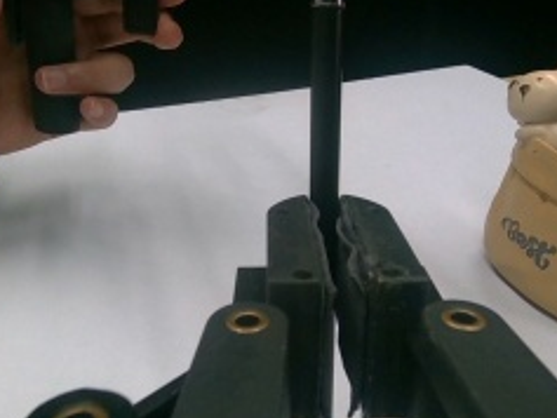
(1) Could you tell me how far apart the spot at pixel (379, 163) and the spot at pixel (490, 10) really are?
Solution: 104.5 cm
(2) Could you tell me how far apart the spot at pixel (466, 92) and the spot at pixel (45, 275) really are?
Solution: 42.8 cm
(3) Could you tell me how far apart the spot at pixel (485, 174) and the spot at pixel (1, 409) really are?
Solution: 31.8 cm
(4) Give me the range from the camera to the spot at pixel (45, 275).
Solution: 27.3 cm
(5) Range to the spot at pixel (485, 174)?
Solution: 35.9 cm
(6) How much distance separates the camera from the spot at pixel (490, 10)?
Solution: 122.3 cm
